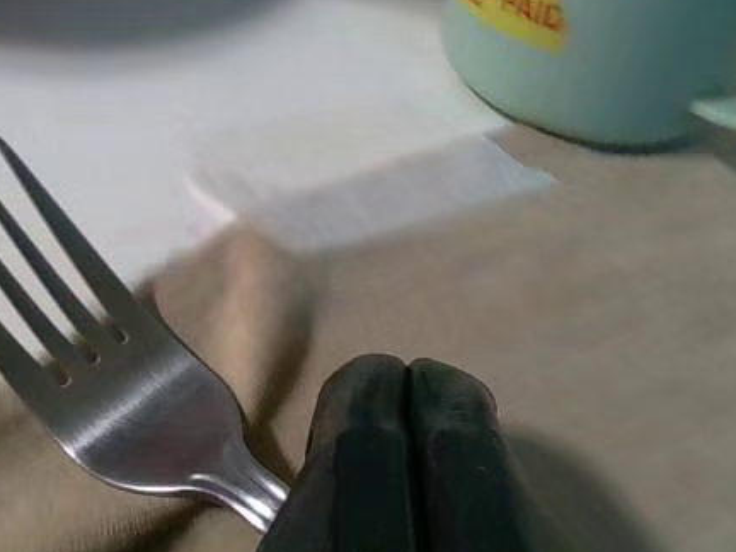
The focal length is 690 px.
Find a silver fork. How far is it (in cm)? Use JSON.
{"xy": [140, 413], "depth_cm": 10.9}
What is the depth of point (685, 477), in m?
0.114
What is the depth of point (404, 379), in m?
0.097
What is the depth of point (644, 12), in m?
0.138
